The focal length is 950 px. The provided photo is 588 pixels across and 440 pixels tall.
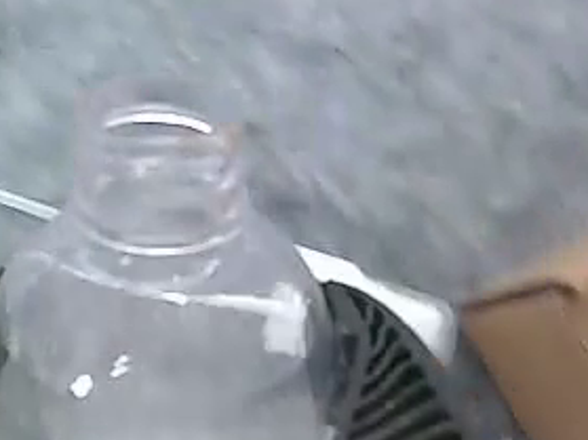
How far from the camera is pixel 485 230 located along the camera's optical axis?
25.9 centimetres

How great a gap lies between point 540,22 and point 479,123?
0.04 m

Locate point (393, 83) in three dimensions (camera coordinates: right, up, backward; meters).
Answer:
(0.027, 0.038, -0.263)

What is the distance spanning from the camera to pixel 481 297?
247 millimetres

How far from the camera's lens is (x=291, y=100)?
25.5 centimetres

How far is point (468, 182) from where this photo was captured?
262mm

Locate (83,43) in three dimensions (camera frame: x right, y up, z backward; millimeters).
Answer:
(-55, 46, -242)

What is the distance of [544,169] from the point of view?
0.27 meters

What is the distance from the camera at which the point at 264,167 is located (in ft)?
0.82

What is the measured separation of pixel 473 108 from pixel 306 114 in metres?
0.05

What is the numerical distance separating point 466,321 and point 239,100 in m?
0.08

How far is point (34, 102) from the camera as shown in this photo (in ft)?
0.77

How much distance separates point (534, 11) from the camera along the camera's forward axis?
0.912 feet

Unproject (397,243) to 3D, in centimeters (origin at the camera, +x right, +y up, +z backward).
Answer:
(2.7, -0.6, -25.3)

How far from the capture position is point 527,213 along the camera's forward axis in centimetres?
26.3

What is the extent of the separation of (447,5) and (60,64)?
0.11 meters
